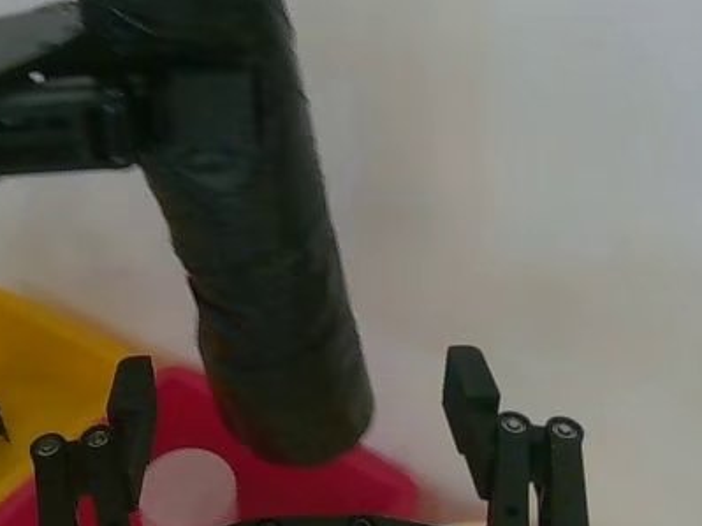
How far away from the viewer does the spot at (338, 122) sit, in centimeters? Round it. 32 cm
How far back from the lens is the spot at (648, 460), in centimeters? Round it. 32 cm
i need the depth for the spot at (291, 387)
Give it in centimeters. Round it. 20 cm
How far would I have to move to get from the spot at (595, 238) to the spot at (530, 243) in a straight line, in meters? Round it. 0.03 m
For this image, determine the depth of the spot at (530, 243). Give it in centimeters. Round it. 30 cm
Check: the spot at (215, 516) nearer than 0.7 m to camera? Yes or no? yes
